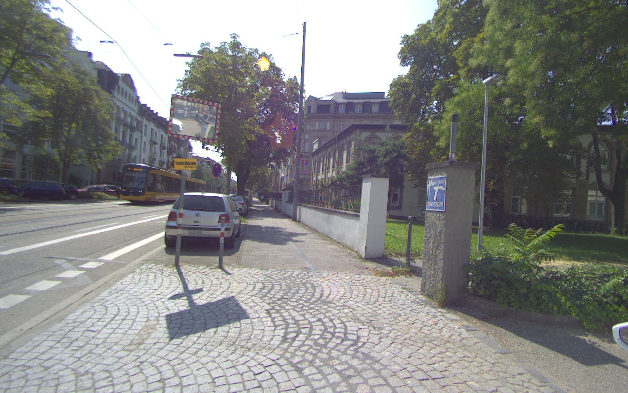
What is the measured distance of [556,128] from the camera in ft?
28.2

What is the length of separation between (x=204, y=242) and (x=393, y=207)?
19.9 m

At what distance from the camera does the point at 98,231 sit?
9.36 m

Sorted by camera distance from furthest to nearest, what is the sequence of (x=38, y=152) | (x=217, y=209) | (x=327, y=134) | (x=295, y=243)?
1. (x=327, y=134)
2. (x=38, y=152)
3. (x=295, y=243)
4. (x=217, y=209)

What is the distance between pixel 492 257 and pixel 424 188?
4686 mm

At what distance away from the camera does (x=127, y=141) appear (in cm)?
6047

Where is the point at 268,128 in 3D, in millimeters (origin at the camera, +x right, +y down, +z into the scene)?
(-4491, -6238, 29865)

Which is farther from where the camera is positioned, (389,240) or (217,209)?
(389,240)

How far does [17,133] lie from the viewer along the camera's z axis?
3250cm

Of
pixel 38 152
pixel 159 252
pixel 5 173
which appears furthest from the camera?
pixel 38 152

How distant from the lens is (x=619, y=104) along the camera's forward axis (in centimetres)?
743

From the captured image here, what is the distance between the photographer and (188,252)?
7.55 metres

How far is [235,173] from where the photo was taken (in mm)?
35401

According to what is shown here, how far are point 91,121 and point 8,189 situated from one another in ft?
29.9

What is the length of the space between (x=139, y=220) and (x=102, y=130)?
23.7 meters

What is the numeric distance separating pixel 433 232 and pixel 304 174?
5414 cm

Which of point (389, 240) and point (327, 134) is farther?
point (327, 134)

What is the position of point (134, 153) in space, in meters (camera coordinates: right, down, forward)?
(-36.59, -8.81, 64.93)

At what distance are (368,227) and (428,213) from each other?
9.22 ft

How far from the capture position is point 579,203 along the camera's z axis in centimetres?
2419

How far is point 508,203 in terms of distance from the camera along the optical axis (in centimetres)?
2584

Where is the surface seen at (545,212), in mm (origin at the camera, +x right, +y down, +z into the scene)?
(17592, 984, 24785)
